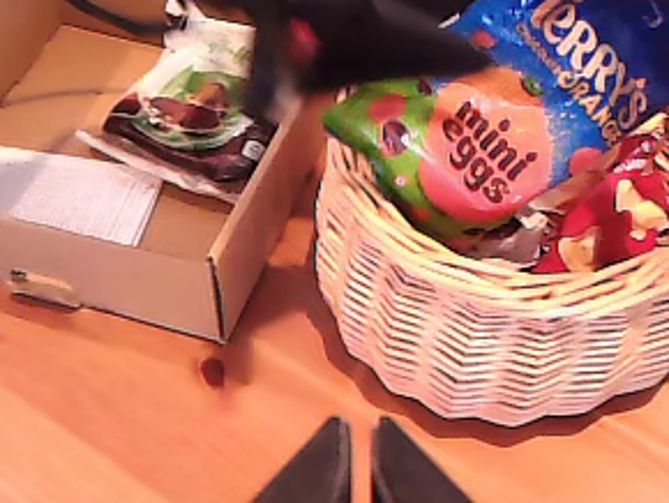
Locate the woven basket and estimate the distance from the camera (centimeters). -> (x=513, y=317), 40 cm
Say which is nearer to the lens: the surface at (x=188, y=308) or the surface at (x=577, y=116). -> the surface at (x=577, y=116)
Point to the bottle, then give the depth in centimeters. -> I can't see the bottle here.
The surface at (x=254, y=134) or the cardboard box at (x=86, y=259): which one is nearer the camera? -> the cardboard box at (x=86, y=259)
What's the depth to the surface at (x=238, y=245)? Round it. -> about 49 cm
